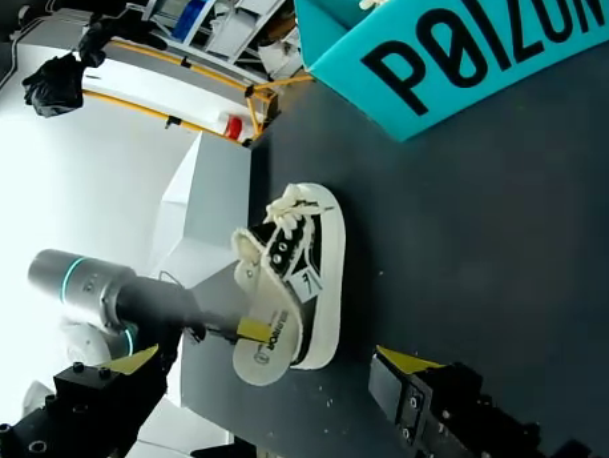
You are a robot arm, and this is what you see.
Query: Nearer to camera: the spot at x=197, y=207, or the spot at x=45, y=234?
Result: The spot at x=197, y=207
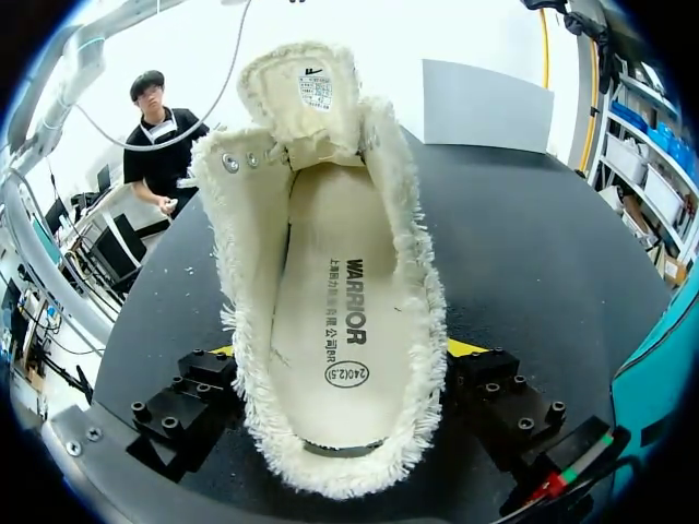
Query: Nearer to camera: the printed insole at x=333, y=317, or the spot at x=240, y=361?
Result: The spot at x=240, y=361
